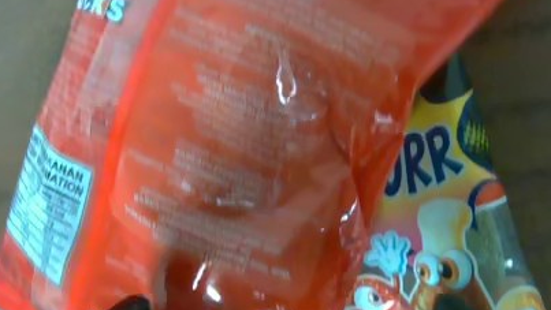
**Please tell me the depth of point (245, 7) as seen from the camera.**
Point (245, 7) sits about 8.6 cm away.

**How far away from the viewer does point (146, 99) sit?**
Estimated at 9.2 cm.

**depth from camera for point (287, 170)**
Somewhere near 8.6 cm.

